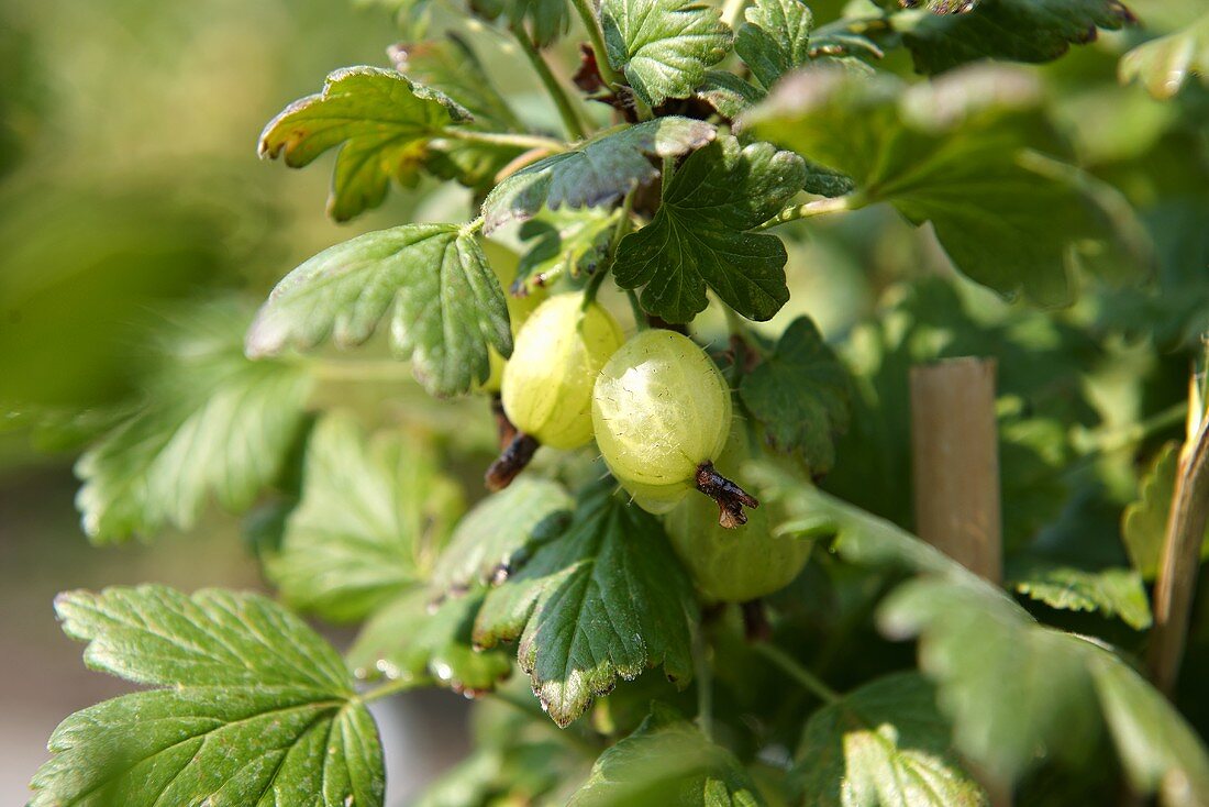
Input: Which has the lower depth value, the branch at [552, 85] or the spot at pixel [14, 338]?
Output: The spot at pixel [14, 338].
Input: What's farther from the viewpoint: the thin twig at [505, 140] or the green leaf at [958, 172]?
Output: The thin twig.
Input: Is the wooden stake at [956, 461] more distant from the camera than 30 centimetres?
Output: Nope.
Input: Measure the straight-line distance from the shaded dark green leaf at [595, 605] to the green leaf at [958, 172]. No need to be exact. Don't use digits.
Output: Seven centimetres.
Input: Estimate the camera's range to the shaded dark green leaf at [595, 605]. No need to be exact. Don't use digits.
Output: Seventeen centimetres.
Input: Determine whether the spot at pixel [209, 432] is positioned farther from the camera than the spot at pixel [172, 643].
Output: Yep.
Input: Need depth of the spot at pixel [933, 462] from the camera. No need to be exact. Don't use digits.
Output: Twenty centimetres.
